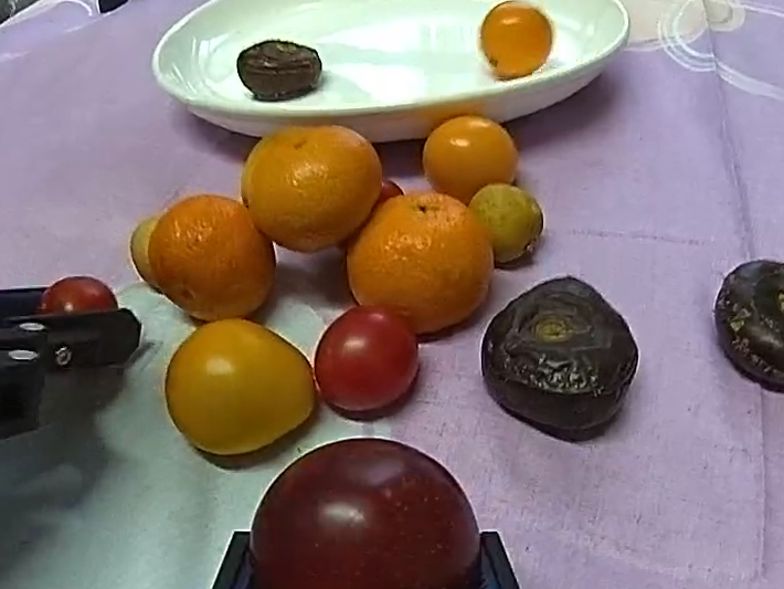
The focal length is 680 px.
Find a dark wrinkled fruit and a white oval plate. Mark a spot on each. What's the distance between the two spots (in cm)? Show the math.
Dark wrinkled fruit: pixel (558, 357), depth ≈ 17.9 cm
White oval plate: pixel (392, 28), depth ≈ 37.8 cm
Gap across the image ≈ 21.3 cm
Depth gap = 37.8 − 17.9 = 19.9 cm
Total distance = √(gap across the image² + depth gap²) = √(21.3² + 19.9²) = 29.1 cm
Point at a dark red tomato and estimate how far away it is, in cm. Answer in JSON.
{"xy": [367, 536], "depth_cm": 9.7}
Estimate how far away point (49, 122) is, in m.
0.375
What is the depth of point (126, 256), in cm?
26.9
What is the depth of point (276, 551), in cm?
10.1
